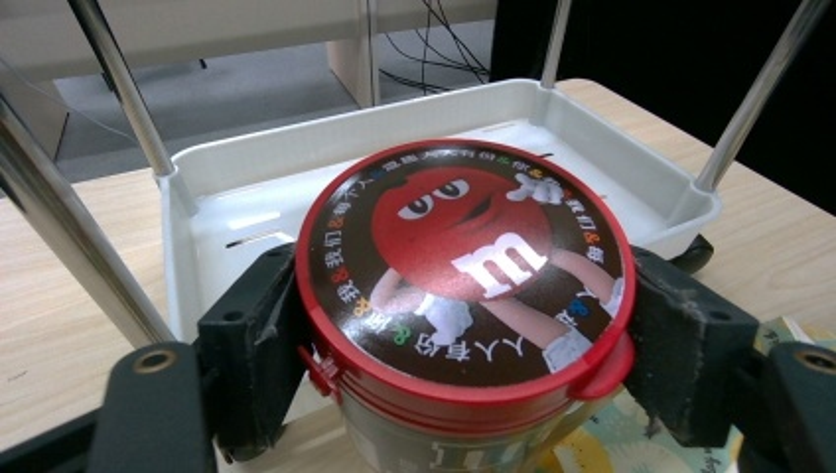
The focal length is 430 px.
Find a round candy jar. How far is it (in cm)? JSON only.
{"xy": [466, 276], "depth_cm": 7.9}
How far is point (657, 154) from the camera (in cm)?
29.7
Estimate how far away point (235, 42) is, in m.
1.517
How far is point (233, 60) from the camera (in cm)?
213.3
